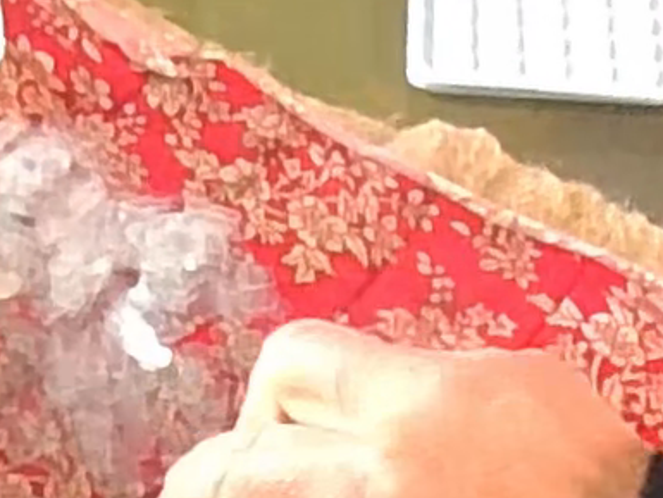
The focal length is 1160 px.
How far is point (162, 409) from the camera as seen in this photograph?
331 millimetres

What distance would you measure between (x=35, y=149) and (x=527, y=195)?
0.510 ft

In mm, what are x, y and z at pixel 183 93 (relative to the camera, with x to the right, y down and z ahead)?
(-48, -50, 380)

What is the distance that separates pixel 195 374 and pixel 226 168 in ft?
0.227

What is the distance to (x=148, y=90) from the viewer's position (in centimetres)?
38.0

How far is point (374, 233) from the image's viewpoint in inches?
13.97

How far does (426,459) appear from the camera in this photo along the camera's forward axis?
0.786ft

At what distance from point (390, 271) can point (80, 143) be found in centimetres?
10.7

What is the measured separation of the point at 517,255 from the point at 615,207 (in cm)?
3.8

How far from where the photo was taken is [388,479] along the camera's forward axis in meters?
0.238

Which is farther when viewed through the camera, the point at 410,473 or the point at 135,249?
the point at 135,249

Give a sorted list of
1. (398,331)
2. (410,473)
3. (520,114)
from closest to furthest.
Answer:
1. (410,473)
2. (398,331)
3. (520,114)

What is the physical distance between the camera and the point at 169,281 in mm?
348

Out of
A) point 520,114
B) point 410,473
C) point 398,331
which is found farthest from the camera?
point 520,114

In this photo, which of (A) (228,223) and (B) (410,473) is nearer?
(B) (410,473)

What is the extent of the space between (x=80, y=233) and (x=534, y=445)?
0.166 metres

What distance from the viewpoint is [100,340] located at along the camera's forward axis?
0.340 metres

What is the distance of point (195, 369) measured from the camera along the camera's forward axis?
13.25 inches

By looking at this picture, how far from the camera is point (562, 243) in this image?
34.9 centimetres

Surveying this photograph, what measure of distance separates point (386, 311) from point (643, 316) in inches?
3.00

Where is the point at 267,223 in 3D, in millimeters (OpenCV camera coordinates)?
(-19, -8, 361)

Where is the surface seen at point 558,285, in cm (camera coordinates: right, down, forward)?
(6.9, 1.1, 34.7)
